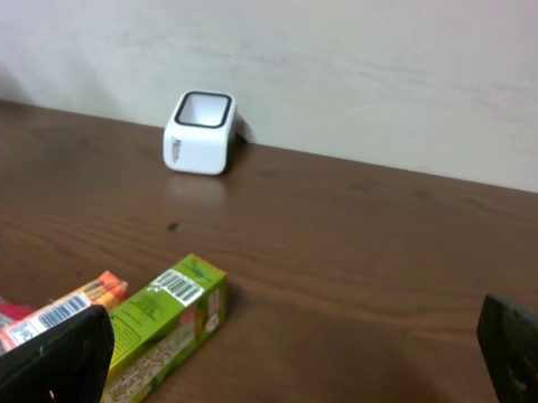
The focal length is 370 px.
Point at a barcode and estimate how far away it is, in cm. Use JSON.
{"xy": [173, 281], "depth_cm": 25.2}
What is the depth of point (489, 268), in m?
0.397
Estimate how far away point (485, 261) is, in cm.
40.6
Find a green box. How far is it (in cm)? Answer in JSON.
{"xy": [170, 317], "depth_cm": 22.8}
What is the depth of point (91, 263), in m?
0.337
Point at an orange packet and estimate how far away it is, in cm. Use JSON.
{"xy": [103, 291], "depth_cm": 24.2}
